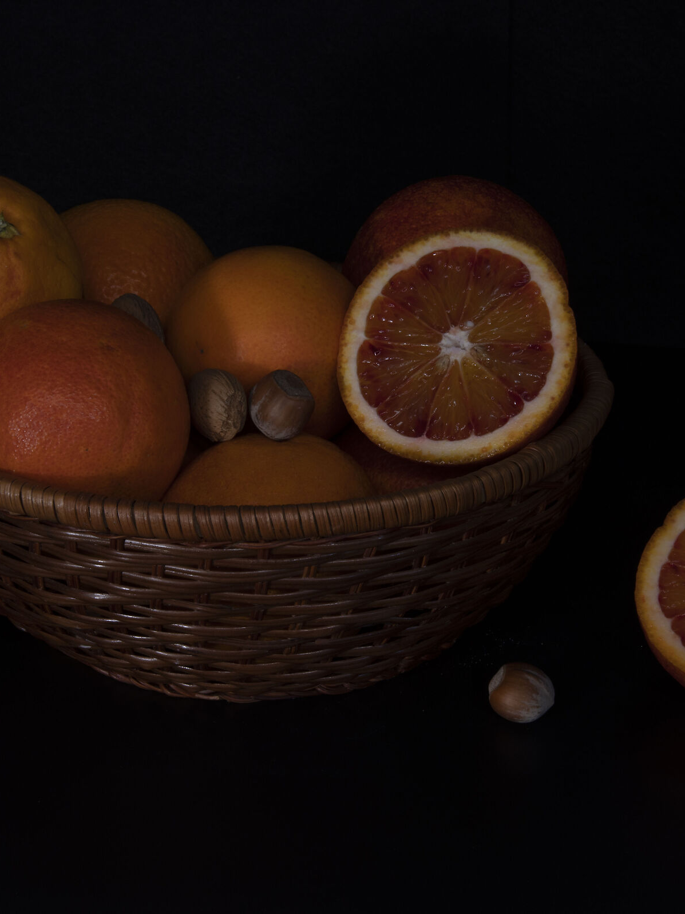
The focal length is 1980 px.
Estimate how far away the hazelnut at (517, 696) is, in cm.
60.8
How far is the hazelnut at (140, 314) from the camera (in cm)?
63.2
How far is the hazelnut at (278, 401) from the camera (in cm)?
59.0
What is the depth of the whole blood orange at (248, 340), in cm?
62.9
